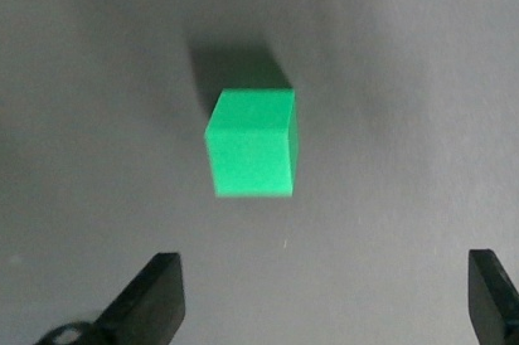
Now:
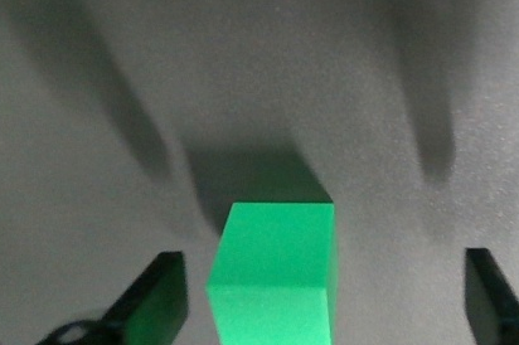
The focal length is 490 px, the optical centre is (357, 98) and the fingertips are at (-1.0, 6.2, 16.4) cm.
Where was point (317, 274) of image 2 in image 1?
[281, 122]
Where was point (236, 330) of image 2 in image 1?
[225, 170]
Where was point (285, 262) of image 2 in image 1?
[259, 118]
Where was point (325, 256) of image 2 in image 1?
[287, 116]
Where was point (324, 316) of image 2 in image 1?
[286, 156]
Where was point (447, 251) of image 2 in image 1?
[378, 133]
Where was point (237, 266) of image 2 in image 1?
[226, 119]
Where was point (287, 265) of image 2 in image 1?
[261, 119]
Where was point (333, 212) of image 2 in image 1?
[293, 95]
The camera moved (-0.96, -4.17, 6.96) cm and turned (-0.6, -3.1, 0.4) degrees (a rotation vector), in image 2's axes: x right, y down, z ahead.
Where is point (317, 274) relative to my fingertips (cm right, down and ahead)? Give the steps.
Same point in image 1: (281, 122)
Lens distortion: small
With the camera's turn undone = (281, 122) rotated by (0.6, 3.1, -0.4) degrees = (308, 117)
Parallax in y = 117 - 274 = -157 px
Pixels from centre = 117 - 98 = 19 px
Depth = (focal length × move down - pixels from centre × move ahead) / parallax = (490 × (-4.17) - 19 × 6.96) / (-157) = (-2043.3 - 132.24) / (-157) = -2175.54 / (-157) = 13.9 cm
Right of the camera = (x - centre x) × depth / focal length = (317 - 357) × 13.9 / 490 = -1.1 cm
Down from the camera = (y - centre y) × depth / focal length = (274 - 98) × 13.9 / 490 = 5.0 cm
From the fingertips = (right, down, depth) - fingertips = (-1.1, 5.0, 13.9) - (-1.0, 6.2, 16.4) = (-0.1, -1.2, -2.5) cm
If I closed now, would that point be between the fingertips? maybe
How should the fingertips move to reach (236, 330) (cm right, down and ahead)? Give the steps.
Same point in image 1: (225, 170)
Lens distortion: small
With the camera's turn undone = (225, 170) rotated by (0.6, 3.1, -0.4) degrees = (254, 165)
Parallax in y = 165 - 330 = -165 px
Pixels from centre = 165 - 98 = 67 px
Depth = (focal length × move down - pixels from centre × move ahead) / parallax = (490 × (-4.17) - 67 × 6.96) / (-165) = (-2043.3 - 466.32) / (-165) = -2509.62 / (-165) = 15.2 cm
Right of the camera = (x - centre x) × depth / focal length = (236 - 357) × 15.2 / 490 = -3.8 cm
Down from the camera = (y - centre y) × depth / focal length = (330 - 98) × 15.2 / 490 = 7.2 cm
From the fingertips = (right, down, depth) - fingertips = (-3.8, 7.2, 15.2) - (-1.0, 6.2, 16.4) = (-2.8, 1.0, -1.2) cm
If I closed now, would that point be between the fingertips? maybe
